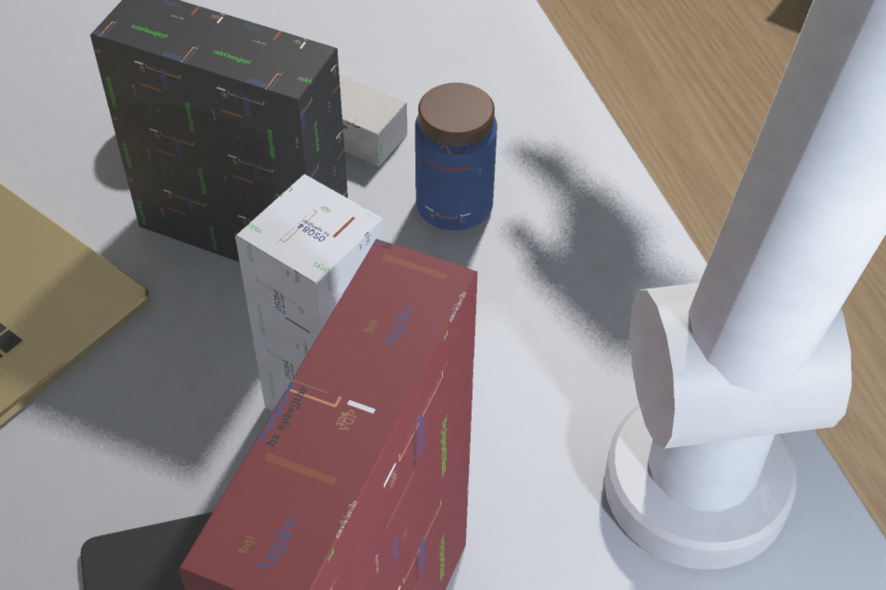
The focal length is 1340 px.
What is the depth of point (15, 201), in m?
1.115
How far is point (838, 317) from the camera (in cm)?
79.5
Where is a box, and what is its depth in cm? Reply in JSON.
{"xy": [216, 116], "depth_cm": 96.1}
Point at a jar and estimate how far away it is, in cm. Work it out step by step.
Location: (455, 156)
Edge pixels: (455, 83), (455, 230)
Apparent span = 230 − 83 = 147 px
Actual span ≈ 12.2 cm
Distance from the camera = focal length × actual span ÷ apparent span = 1340 × 12.2 ÷ 147 = 111.2 cm
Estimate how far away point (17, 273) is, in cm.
106.6
